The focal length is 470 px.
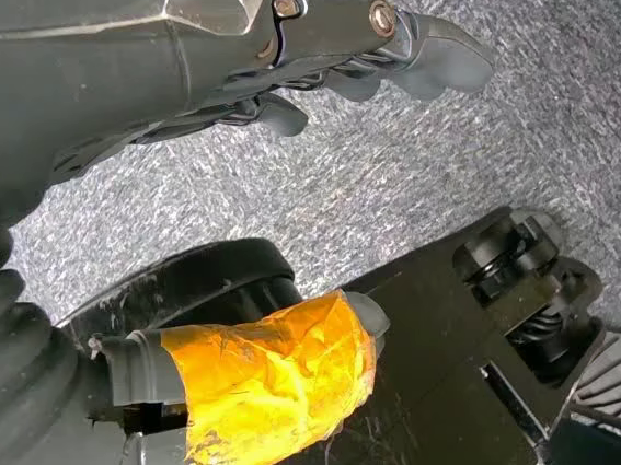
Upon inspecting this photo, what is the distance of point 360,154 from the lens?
102.2 centimetres

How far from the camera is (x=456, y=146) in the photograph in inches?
36.44

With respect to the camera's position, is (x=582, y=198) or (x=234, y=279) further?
(x=582, y=198)

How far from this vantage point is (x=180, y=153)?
1.237 metres

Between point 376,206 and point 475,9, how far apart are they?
1.414 feet

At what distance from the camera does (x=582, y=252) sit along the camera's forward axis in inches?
32.72

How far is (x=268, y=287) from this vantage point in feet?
0.629

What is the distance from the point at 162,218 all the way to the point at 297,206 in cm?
39.2

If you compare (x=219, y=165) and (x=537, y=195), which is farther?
(x=219, y=165)

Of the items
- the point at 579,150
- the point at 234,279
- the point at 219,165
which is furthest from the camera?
the point at 219,165

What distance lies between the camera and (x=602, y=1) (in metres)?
0.774

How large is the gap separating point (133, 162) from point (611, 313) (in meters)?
1.182

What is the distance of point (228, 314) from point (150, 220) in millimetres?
1176

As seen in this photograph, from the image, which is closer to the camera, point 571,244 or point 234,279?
point 234,279

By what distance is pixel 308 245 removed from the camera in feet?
3.560

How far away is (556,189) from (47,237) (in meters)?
1.372

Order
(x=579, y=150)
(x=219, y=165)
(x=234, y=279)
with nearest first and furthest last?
1. (x=234, y=279)
2. (x=579, y=150)
3. (x=219, y=165)

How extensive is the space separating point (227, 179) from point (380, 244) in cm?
41.9

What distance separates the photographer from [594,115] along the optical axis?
0.801m

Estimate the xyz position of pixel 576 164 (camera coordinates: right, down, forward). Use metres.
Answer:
(0.486, -0.124, 0.822)

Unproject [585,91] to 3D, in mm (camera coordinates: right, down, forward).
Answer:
(492, -254, 804)

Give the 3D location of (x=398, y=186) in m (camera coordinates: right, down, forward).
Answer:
(0.186, -0.097, 0.987)

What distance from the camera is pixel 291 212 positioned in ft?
3.611
